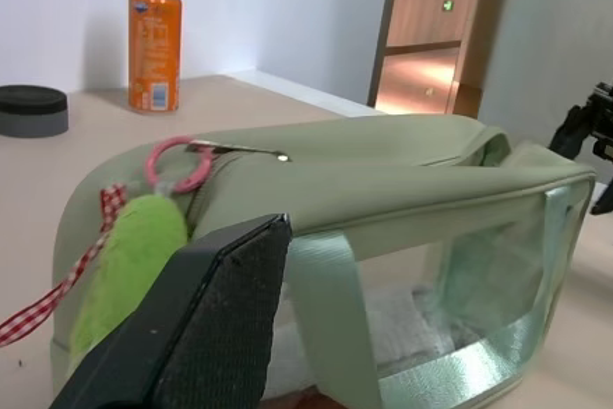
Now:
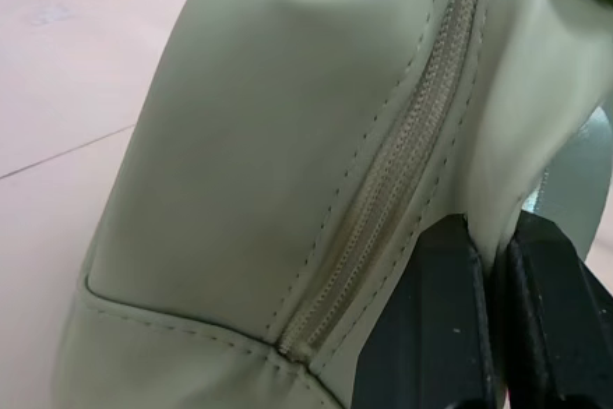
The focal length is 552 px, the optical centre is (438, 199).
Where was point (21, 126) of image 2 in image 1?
hidden
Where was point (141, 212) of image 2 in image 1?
hidden
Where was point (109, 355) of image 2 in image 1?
out of view
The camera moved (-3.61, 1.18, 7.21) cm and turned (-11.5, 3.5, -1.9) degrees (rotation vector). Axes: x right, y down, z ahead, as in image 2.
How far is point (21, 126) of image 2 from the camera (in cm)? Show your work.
Same point in image 1: hidden, so can't triangulate
Estimated depth ~ 28.3 cm
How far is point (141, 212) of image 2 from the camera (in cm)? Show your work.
Same point in image 1: hidden, so can't triangulate
Estimated depth ~ 11.2 cm
